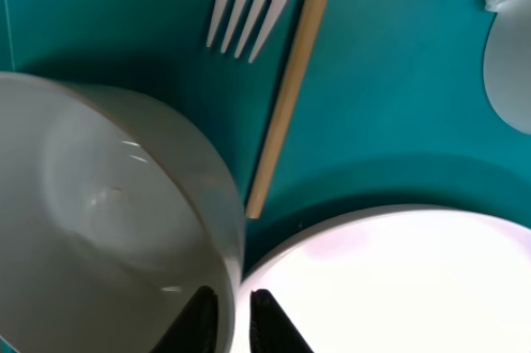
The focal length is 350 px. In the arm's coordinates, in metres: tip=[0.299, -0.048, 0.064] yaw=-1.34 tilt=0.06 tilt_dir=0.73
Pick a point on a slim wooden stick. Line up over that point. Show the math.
Slim wooden stick: pixel (315, 13)
Where the gripper would land: (237, 198)
Gap right in the image ≈ 0.027 m
Gap up in the image ≈ 0.075 m
Image right, in the arm's axes = (cos(yaw), sin(yaw)) = (cos(-1.34), sin(-1.34)) = (0.229, -0.973)
Image up, in the arm's axes = (-sin(yaw), cos(yaw)) = (0.973, 0.229)
Move = gap right × image right + gap up × image up = 0.027 × (0.229, -0.973) + 0.075 × (0.973, 0.229) = (0.079, -0.009) m
Goal = tip + move = (0.299, -0.048) + (0.079, -0.009) = (0.378, -0.057) m
Distance to move = √(0.079² + (-0.009)²) = 0.080 m
Lined up already (within 0.02 m)? 0.080 ≥ 0.02, so no
